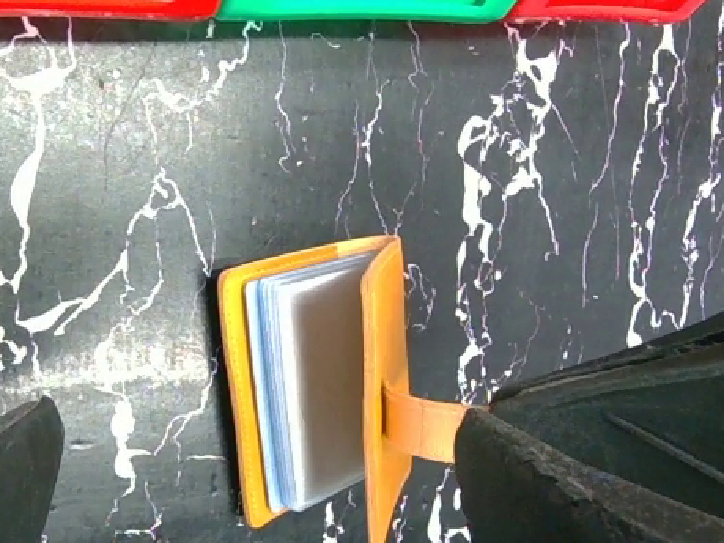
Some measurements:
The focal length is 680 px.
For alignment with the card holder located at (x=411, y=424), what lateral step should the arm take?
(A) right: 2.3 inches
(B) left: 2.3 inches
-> (A)
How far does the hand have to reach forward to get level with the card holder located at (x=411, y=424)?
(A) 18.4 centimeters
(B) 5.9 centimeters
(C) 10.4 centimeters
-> (B)
